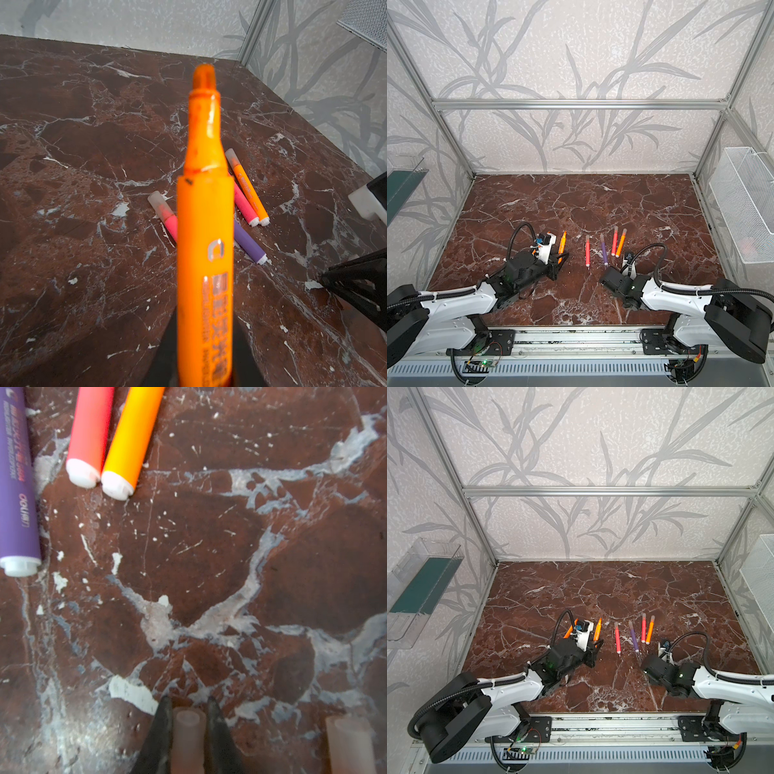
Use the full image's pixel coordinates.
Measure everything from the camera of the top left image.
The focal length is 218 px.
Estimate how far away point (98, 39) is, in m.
0.472
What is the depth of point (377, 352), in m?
0.241
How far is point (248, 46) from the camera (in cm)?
72.3
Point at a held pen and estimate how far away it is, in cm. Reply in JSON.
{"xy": [205, 235], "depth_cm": 5.3}
